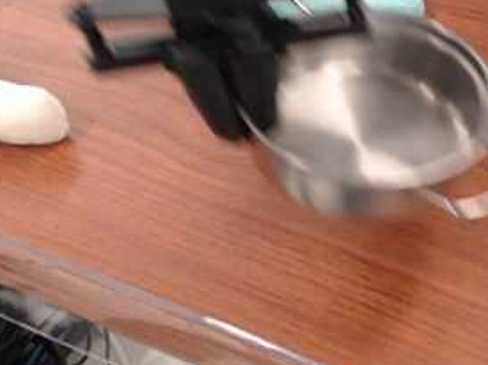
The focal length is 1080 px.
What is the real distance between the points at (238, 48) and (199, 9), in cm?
2.7
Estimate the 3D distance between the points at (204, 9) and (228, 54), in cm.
2.7
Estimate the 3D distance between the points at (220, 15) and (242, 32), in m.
0.020
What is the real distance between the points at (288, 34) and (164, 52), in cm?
4.5
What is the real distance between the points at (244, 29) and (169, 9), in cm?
2.9
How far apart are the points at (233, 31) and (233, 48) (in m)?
0.007
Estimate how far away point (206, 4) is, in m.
0.363
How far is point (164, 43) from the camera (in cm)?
38.4
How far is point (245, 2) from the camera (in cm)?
36.3
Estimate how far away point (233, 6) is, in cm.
36.4
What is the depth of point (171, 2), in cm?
36.2
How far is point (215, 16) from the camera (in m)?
0.363
